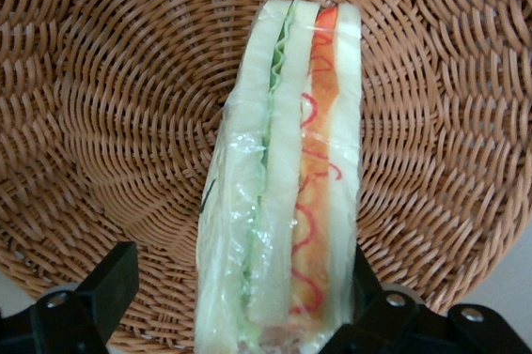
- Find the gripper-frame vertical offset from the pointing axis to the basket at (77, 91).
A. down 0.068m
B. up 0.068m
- B.
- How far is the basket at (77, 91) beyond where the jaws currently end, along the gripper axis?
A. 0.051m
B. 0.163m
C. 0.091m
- A.
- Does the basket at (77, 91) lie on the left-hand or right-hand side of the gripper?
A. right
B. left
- B.
